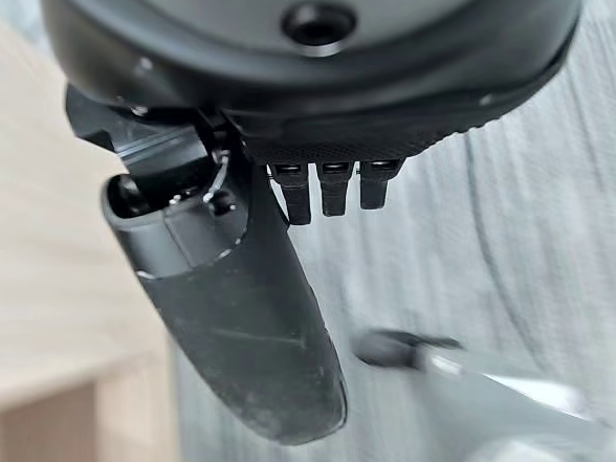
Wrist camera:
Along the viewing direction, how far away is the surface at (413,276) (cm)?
Depth: 58.6 centimetres.
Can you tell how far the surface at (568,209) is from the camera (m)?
Around 0.572 metres.
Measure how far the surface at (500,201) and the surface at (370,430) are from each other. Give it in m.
Best guess: 0.470 metres.
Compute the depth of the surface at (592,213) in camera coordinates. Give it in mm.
It's roughly 566 millimetres from the lens.
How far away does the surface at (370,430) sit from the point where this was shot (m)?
Approximately 0.551 metres.
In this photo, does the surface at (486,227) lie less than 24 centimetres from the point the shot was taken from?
No.
